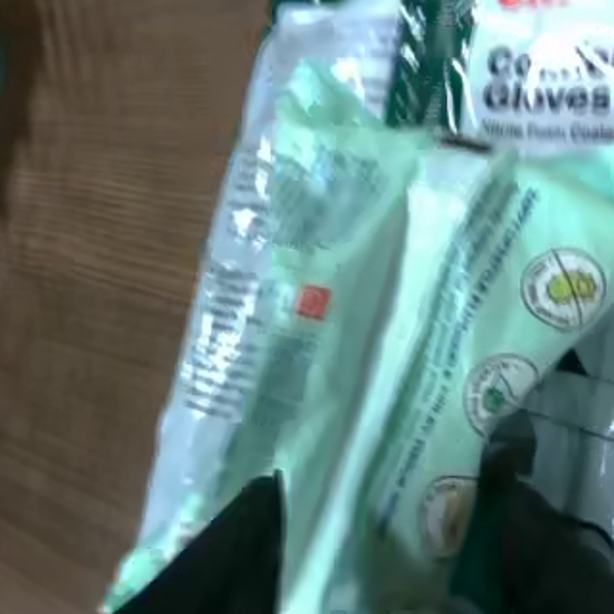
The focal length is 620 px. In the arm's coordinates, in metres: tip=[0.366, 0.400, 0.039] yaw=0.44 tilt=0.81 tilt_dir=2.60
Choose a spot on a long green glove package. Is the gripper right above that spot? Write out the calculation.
Long green glove package: at (448, 283)
Spot straight below the gripper: (387, 507)
Offset right in the image: about 0.011 m
Offset up in the image: about 0.033 m
Image right, in the arm's axes = (cos(yaw), sin(yaw)) = (cos(0.44), sin(0.44)) = (0.905, 0.426)
Image up, in the arm's axes = (-sin(yaw), cos(yaw)) = (-0.426, 0.905)
Move = offset right * image right + offset up * image up = 0.011 * (0.905, 0.426) + 0.033 * (-0.426, 0.905) = (-0.004, 0.035) m
Target = tip + move = (0.366, 0.400) + (-0.004, 0.035) = (0.362, 0.435) m
Length of the move = sqrt((-0.004)^2 + 0.035^2) = 0.035 m
Lined up (within 0.02 m)? 0.035 >= 0.02, so no
